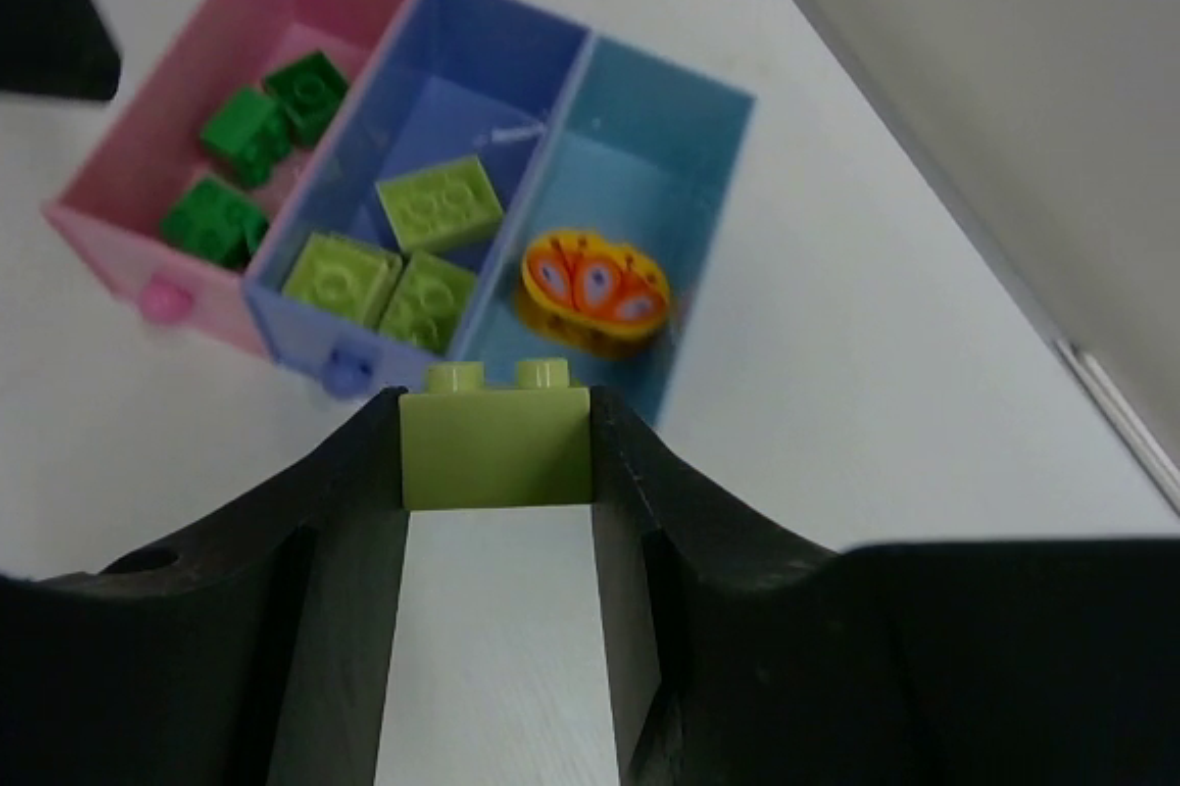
If a card slides sideways across the lens and the lime brick located at [441, 205] is still visible after the dark green lego located at [215, 223] is hidden, which side did the card come from, right or left?
Answer: Left.
Sweeping the dark green lego located at [215, 223] farther from the lime brick located at [441, 205]: fingers go on which side of the dark green lego located at [215, 223], left or right, in the camera view?
Answer: Right.
